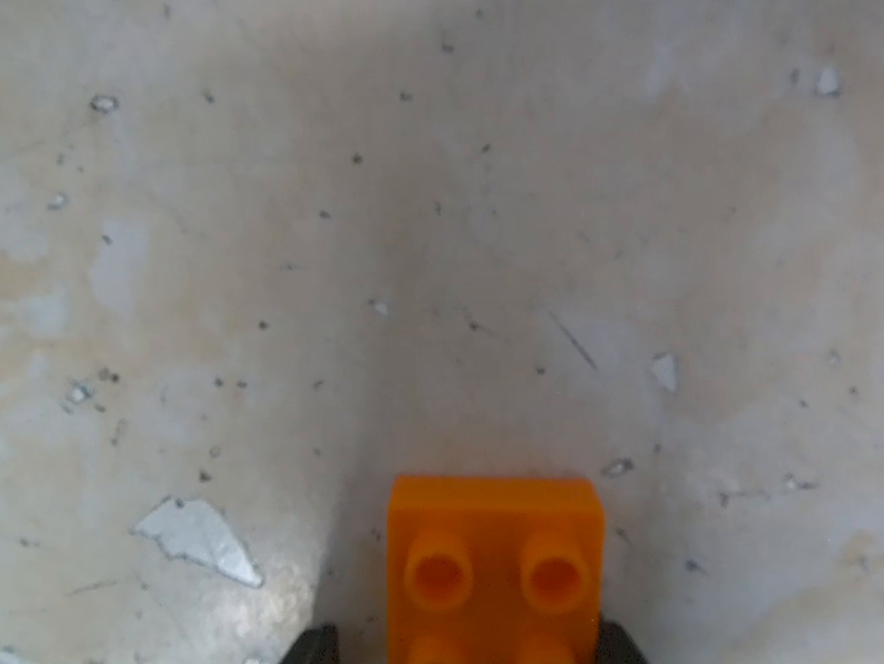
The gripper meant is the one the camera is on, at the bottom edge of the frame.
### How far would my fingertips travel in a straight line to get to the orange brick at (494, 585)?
approx 1.1 inches

